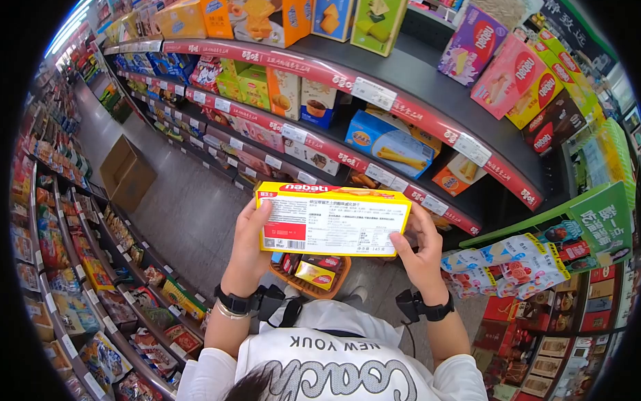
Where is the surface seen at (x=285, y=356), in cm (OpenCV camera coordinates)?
(-4.9, 20.7, 22.5)

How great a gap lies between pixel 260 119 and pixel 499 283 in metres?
1.06

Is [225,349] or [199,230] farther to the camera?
[199,230]

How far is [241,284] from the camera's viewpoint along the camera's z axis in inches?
10.66

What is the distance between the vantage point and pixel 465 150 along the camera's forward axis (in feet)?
1.07

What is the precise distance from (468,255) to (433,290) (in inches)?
18.76

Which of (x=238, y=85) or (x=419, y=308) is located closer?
(x=419, y=308)

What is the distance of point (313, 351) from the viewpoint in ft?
0.79

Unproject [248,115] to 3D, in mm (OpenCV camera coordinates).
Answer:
(-234, -271, 617)

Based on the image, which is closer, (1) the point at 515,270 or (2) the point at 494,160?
(2) the point at 494,160

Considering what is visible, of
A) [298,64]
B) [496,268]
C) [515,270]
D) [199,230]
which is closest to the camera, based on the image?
[298,64]

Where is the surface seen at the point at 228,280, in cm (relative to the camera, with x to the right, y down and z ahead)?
(-13.6, 11.5, 27.4)

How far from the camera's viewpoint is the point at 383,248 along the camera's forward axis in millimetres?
284

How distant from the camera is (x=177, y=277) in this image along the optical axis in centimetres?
122.5

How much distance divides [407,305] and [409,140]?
0.38 m

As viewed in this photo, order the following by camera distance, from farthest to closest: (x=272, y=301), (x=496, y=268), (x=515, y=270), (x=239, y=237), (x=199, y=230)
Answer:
(x=199, y=230) > (x=496, y=268) > (x=515, y=270) > (x=272, y=301) > (x=239, y=237)

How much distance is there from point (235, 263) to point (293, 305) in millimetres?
294

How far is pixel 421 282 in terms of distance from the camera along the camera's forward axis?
0.27m

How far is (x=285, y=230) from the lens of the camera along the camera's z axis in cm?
27.0

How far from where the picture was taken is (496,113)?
32.4 cm

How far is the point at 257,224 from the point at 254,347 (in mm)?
191

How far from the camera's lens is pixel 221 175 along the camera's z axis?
5.123 ft

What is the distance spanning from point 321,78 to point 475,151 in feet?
1.07
